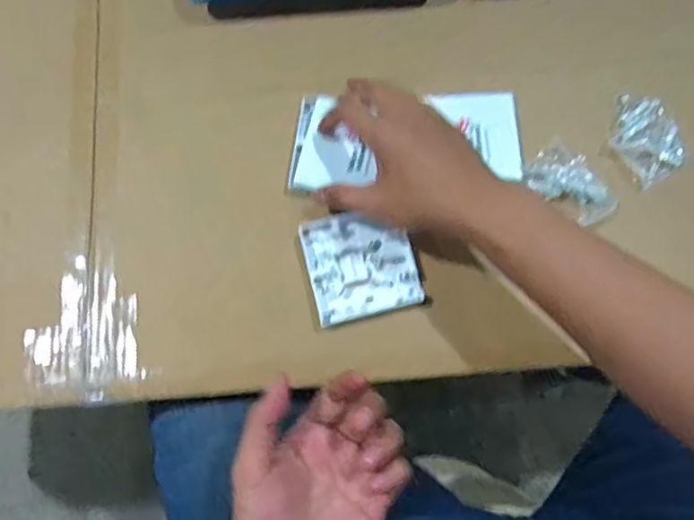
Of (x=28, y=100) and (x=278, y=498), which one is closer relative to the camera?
(x=278, y=498)

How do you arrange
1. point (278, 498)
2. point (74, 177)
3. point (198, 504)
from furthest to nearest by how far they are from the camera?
point (74, 177), point (198, 504), point (278, 498)

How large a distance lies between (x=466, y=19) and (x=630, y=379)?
1.206 feet

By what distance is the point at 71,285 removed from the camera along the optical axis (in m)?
0.51

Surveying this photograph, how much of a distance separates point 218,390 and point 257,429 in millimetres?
139

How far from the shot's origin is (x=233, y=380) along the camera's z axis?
0.49 m

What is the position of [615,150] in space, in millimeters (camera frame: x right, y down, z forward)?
(233, -95, 517)

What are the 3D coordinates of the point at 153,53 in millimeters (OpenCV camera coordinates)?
(-180, -192, 555)

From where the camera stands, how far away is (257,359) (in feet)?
1.63

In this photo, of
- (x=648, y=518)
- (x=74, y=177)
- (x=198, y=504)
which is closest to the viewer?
(x=648, y=518)

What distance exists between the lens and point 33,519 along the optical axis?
1.15 m

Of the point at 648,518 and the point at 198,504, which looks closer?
the point at 648,518

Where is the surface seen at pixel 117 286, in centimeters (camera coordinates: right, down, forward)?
(-19.6, 2.3, 50.9)

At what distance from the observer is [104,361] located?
491 millimetres

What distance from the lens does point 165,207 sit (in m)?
0.52

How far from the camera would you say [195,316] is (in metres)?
0.51

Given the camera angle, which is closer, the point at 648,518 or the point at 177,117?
the point at 648,518

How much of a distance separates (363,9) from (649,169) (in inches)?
11.78

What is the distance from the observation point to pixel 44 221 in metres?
0.53

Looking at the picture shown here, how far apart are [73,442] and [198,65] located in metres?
0.90

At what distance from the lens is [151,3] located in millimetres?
574

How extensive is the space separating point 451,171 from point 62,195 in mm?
347

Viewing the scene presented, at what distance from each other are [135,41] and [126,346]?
0.938ft
